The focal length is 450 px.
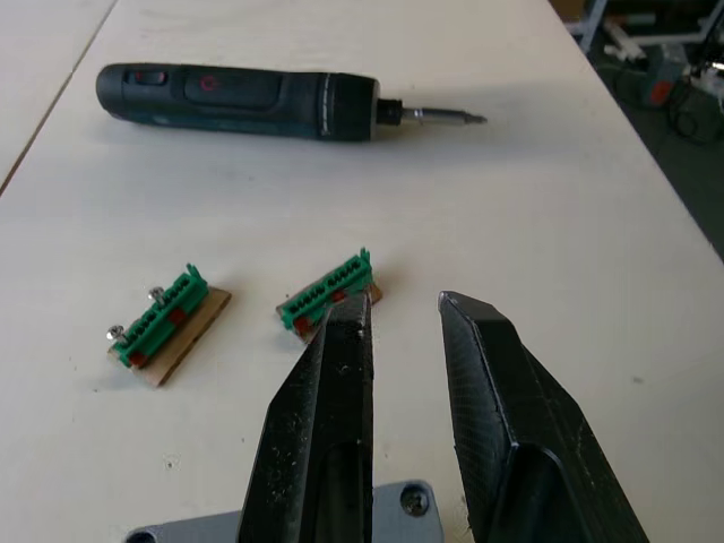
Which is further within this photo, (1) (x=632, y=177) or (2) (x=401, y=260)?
(1) (x=632, y=177)

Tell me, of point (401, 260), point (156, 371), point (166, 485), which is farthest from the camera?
point (401, 260)

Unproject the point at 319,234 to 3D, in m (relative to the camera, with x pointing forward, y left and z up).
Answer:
(0.243, 0.024, 0.020)

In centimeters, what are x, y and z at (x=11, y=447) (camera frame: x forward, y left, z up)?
(17.7, 14.2, -7.1)

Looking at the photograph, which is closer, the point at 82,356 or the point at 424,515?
the point at 424,515

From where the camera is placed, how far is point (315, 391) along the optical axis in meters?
0.067

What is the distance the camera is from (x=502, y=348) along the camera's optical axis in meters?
0.073

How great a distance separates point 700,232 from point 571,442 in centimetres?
24.4

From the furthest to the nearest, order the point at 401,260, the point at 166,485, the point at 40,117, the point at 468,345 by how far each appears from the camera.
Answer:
1. the point at 40,117
2. the point at 401,260
3. the point at 166,485
4. the point at 468,345

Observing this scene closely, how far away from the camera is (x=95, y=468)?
0.562 feet

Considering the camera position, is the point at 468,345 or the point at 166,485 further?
the point at 166,485

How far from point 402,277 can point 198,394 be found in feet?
0.356

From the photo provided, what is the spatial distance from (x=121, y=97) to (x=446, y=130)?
20.8 cm

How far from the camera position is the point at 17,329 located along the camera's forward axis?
0.688 ft

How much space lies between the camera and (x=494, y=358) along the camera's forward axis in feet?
0.232

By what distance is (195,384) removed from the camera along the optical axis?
193mm

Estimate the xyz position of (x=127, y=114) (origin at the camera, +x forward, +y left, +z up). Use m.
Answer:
(0.284, 0.153, 0.101)

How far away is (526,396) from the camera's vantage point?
0.065 m

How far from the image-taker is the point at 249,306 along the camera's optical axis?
0.217m

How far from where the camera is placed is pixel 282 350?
0.202 m

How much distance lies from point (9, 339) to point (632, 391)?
28.2 centimetres

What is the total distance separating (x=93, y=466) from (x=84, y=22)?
0.413 meters

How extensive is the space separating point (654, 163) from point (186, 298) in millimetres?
286
